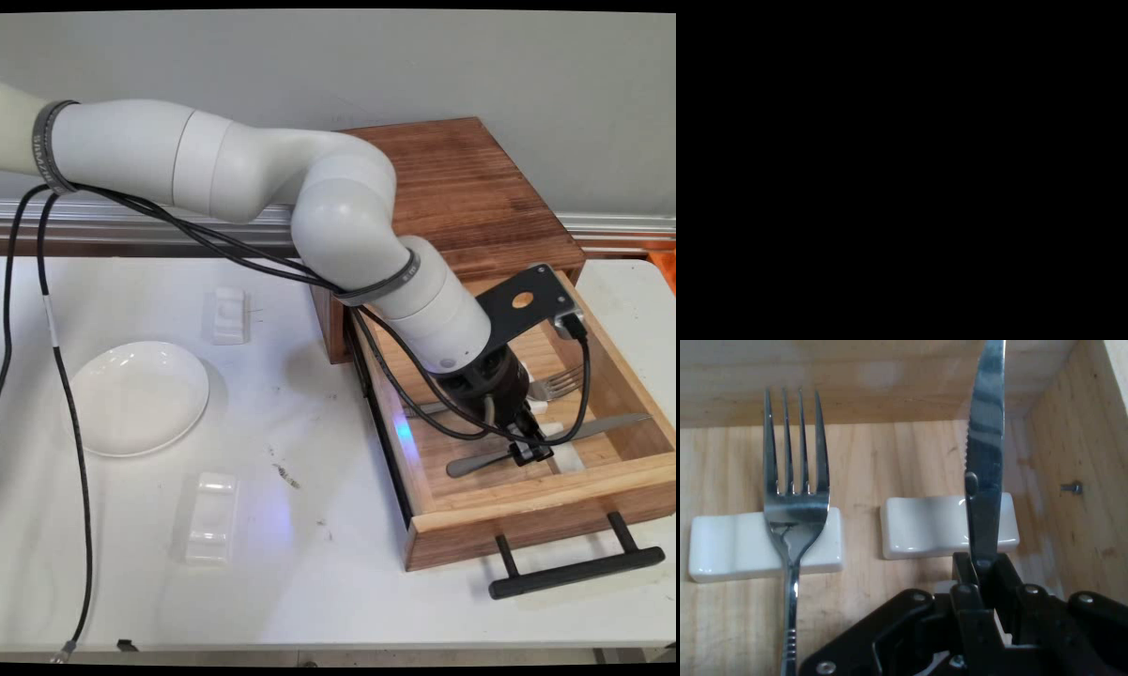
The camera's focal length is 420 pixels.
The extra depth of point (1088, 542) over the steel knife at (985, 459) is 5.5 cm.
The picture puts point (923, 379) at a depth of 23.5 cm.
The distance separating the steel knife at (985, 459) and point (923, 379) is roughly 8.9 cm.
